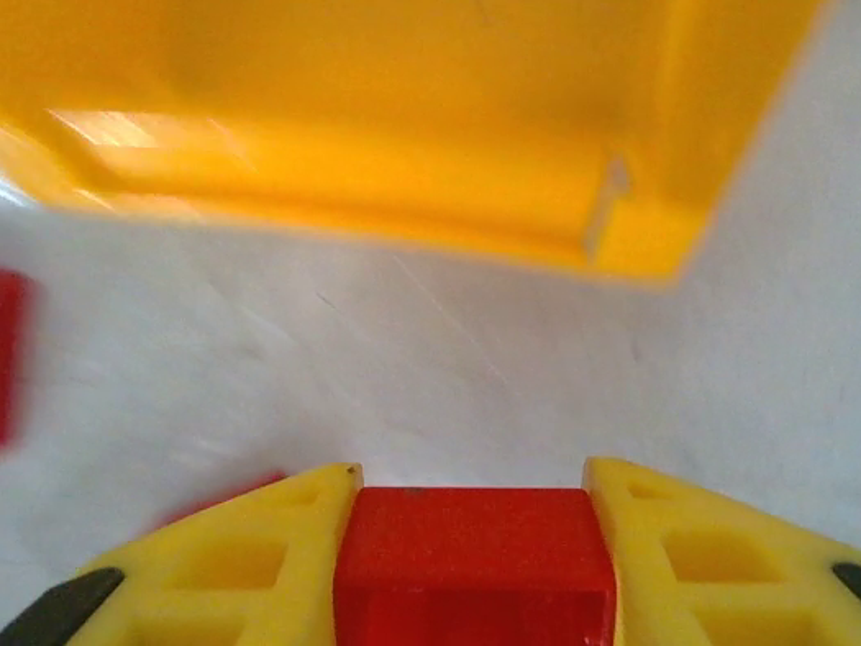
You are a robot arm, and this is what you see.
Comparing the orange container at column 437, row 56 with the red lego at column 473, row 589, the fingertips are nearer to the red lego.
